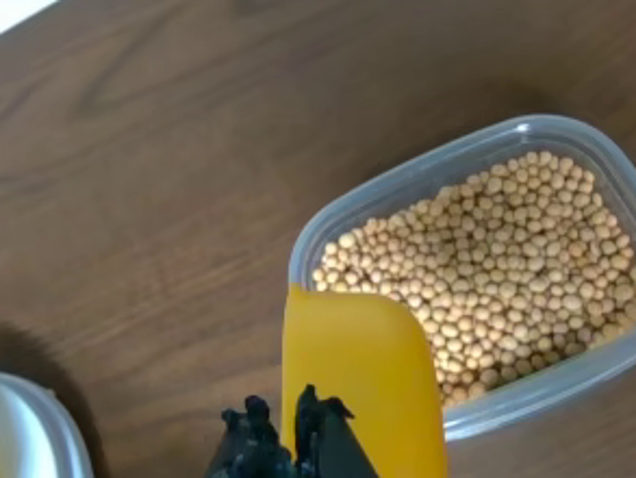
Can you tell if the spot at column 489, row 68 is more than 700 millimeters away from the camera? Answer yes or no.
No
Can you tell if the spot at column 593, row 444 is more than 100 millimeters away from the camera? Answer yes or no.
Yes
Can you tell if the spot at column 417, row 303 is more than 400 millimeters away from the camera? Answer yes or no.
No
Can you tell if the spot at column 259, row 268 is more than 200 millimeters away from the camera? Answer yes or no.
Yes
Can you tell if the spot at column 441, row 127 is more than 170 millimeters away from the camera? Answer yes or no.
Yes
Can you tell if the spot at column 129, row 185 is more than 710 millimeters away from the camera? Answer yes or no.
No
